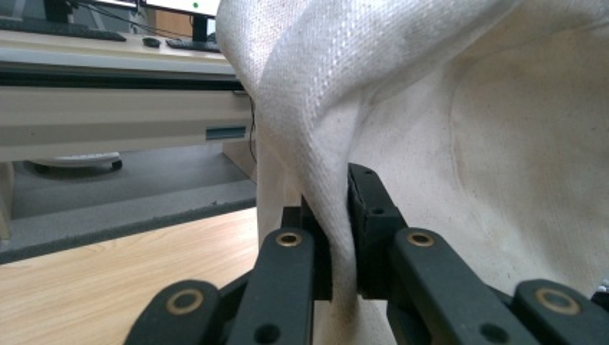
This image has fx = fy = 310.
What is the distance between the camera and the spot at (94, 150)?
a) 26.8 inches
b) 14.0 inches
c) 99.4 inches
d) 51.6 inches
d) 51.6 inches
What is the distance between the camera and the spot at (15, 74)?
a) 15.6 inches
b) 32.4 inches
b) 32.4 inches
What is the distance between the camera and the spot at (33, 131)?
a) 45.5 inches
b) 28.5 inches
a) 45.5 inches
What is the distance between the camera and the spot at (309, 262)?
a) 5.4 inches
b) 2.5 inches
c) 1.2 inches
b) 2.5 inches
